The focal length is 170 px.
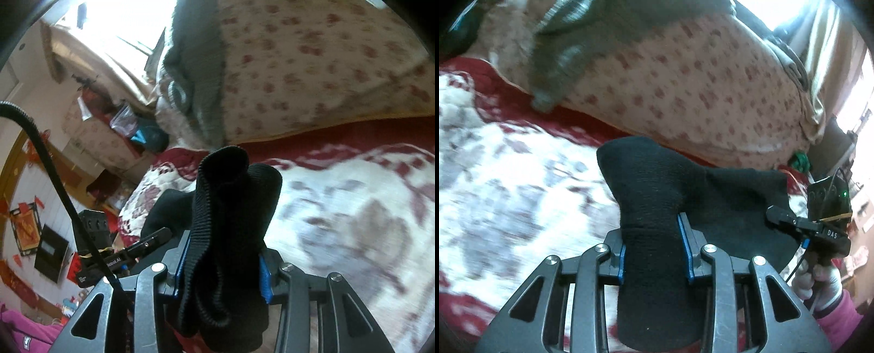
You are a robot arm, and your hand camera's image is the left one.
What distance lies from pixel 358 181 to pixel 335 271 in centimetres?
11.3

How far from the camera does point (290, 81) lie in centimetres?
27.6

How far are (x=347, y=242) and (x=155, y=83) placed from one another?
120.5 cm

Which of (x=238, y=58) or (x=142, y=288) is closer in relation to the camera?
(x=142, y=288)

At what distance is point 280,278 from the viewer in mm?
73

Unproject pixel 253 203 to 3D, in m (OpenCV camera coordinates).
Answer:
(0.021, 0.007, 0.101)

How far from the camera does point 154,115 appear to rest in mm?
1025

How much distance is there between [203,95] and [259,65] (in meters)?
0.208

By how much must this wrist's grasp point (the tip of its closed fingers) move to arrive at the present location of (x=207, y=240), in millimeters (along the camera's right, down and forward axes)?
(-7, -10, -41)

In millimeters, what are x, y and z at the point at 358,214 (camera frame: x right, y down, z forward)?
(147, 25, 130)

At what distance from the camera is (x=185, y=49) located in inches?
15.12

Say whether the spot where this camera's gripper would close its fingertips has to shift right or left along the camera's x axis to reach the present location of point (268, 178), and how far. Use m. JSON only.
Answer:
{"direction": "right", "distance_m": 0.032}

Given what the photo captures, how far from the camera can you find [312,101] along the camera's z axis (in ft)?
0.861

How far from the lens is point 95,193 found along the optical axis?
1.267 metres

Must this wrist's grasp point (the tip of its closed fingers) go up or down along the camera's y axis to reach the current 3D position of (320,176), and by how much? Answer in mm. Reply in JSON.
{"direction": "up", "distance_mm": 59}

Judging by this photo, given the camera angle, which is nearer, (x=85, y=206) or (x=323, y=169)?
(x=323, y=169)

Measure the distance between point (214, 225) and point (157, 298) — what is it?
1.95 inches

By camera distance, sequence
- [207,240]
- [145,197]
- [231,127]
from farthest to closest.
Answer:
1. [145,197]
2. [231,127]
3. [207,240]

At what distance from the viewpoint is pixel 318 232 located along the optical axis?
160 mm

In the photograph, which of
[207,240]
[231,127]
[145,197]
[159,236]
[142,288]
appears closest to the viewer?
[142,288]

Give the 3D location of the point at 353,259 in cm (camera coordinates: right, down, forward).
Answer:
(12.5, 6.3, 10.8)

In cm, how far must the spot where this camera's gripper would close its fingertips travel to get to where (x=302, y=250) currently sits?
10.4

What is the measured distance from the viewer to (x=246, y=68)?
343 millimetres

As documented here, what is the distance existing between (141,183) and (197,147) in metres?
0.396

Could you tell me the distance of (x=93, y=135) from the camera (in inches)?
50.07

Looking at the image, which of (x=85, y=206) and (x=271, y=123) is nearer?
(x=271, y=123)

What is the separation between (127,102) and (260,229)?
3.914 feet
